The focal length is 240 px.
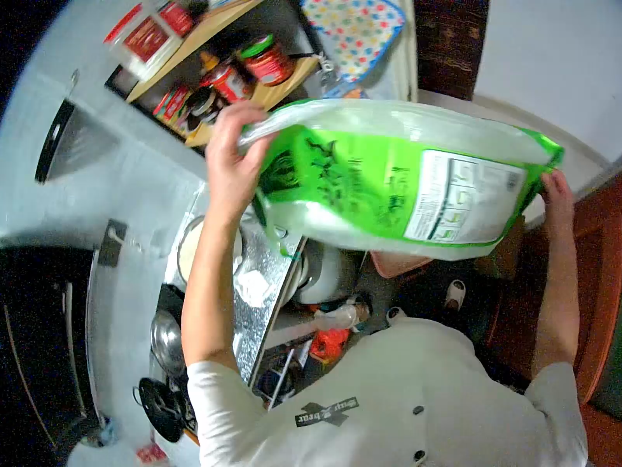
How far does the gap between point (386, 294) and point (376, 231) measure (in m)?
0.99

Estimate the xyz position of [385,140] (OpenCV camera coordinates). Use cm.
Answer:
(8.6, -11.3, 26.3)

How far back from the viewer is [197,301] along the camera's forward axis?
28.5 centimetres

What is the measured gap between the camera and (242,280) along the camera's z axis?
0.79 metres

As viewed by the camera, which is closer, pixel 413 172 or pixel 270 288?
pixel 413 172

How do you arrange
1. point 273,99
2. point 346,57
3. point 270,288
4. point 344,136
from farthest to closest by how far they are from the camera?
point 270,288, point 273,99, point 346,57, point 344,136

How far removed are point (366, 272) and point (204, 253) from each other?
1047 millimetres

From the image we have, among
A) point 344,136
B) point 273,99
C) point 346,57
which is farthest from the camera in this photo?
point 273,99

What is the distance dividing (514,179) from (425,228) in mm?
168

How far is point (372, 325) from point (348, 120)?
132.2 centimetres

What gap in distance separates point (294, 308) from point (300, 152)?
91.9cm

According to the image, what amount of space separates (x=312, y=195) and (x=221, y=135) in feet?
0.64

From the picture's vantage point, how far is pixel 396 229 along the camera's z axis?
34.2cm

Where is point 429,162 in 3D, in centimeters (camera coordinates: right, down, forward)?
(14.7, -9.2, 26.8)

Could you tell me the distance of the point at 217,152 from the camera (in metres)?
0.25

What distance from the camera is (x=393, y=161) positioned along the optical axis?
0.27 meters

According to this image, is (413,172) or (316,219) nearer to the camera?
(413,172)

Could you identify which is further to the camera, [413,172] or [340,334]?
[340,334]

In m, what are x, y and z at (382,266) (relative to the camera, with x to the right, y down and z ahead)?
(0.356, 0.167, 1.157)

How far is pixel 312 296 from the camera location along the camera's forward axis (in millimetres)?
1030

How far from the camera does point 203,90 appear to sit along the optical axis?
0.44m

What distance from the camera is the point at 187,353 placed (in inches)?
11.37

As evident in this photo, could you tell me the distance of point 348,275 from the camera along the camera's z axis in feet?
3.83
